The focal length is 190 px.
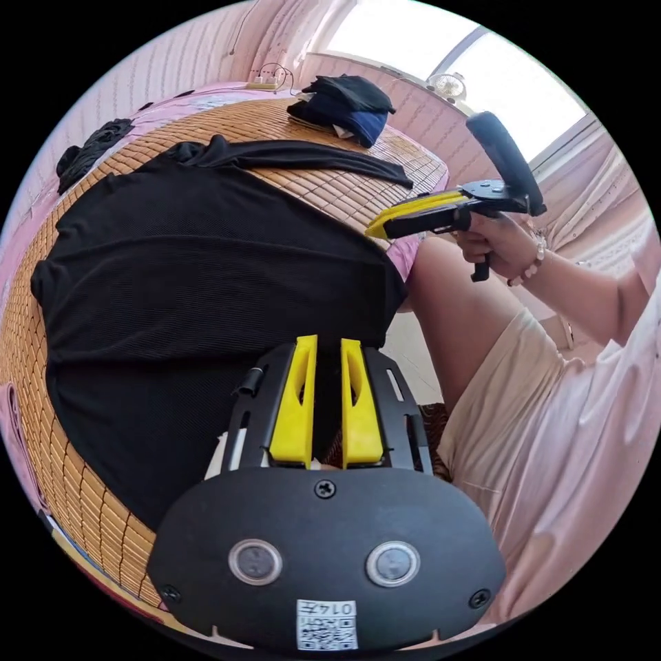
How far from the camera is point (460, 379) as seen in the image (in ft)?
0.88

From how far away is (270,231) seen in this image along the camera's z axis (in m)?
0.23

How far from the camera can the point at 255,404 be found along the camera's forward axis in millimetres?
75

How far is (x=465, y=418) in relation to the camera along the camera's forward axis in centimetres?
23.1

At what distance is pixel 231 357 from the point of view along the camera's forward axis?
18.2cm

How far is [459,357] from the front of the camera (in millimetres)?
278

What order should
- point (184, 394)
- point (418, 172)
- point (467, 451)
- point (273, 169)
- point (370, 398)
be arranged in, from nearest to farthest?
point (370, 398)
point (184, 394)
point (467, 451)
point (273, 169)
point (418, 172)

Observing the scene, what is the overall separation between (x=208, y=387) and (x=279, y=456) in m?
0.15

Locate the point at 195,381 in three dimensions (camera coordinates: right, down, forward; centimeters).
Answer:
(-13.8, 4.4, 16.2)

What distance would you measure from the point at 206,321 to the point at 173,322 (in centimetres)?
4.0

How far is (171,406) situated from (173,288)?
12.9 cm

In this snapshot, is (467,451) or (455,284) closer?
(467,451)

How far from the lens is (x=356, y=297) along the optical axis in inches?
9.59

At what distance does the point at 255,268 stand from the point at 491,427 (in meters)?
0.36

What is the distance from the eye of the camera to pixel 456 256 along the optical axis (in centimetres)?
31.8

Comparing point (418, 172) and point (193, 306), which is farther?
point (418, 172)

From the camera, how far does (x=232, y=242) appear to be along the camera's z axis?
0.691 feet

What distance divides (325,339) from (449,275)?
0.887 ft

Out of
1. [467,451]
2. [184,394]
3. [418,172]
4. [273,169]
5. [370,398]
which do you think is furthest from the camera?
[418,172]

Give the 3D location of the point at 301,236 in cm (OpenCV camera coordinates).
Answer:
(-4.4, -14.0, 24.7)

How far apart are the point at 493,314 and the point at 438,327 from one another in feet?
0.35

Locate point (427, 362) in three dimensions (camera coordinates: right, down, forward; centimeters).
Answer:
(54.7, 14.5, 104.2)
